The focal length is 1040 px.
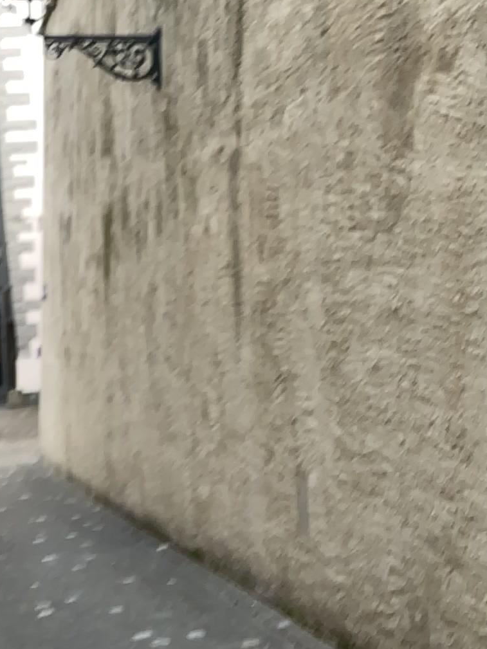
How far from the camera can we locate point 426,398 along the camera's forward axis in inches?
145

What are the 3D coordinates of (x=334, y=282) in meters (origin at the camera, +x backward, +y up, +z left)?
(-4.41, 0.18, -0.39)

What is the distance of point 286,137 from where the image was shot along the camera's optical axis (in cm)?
487

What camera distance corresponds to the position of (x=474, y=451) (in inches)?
134

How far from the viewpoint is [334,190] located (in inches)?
172

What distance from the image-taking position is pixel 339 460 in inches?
175

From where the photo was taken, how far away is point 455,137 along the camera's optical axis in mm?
3380

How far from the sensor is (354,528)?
14.3 feet

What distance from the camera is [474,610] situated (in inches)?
136

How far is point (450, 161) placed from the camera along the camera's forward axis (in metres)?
3.42

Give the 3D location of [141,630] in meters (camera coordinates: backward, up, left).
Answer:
(-4.91, -1.38, 0.46)
